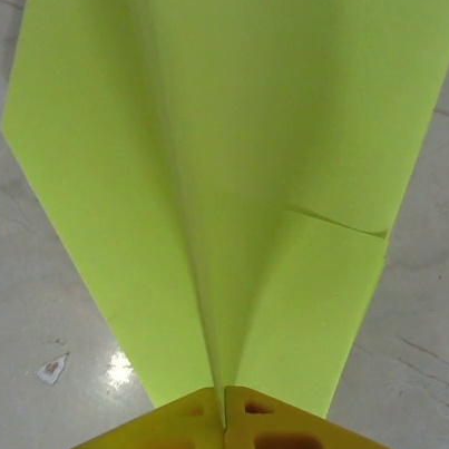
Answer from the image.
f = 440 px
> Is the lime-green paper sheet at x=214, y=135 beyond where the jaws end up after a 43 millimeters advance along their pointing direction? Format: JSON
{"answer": false}
